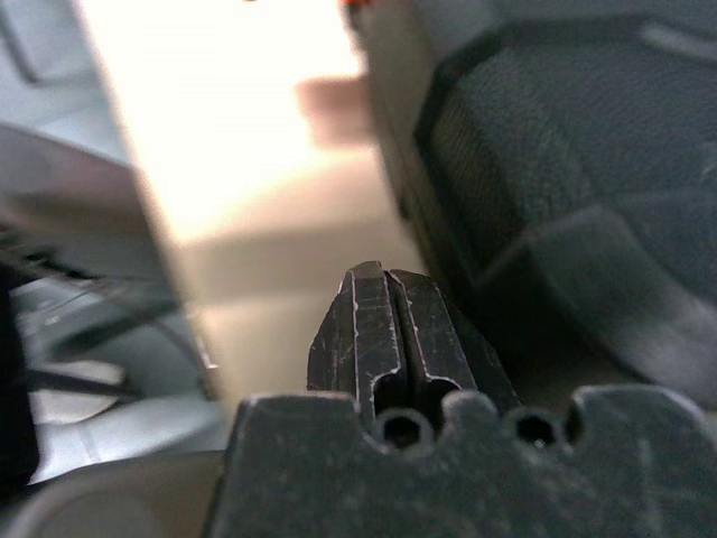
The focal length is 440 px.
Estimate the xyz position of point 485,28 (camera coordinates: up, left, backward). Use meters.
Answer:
(0.038, -0.021, -0.072)

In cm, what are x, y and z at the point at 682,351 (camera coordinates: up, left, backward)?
(-1.3, -4.9, -6.7)

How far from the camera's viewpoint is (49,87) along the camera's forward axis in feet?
2.677

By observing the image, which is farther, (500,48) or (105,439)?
(105,439)

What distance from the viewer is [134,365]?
2.564 feet

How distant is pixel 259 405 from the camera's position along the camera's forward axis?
2.10 inches

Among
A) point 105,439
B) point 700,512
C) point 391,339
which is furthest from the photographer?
point 105,439

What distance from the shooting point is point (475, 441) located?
0.049m

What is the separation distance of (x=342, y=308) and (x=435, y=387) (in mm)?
21

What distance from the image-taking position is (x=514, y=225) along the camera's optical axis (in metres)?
0.068

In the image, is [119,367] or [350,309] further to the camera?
[119,367]

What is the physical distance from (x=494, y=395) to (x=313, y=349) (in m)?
0.028

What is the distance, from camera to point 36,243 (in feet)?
0.985

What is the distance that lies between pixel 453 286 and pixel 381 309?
1.9 cm

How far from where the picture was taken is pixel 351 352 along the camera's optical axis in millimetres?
65

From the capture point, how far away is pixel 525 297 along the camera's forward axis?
0.068 metres

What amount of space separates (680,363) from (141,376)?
847 millimetres
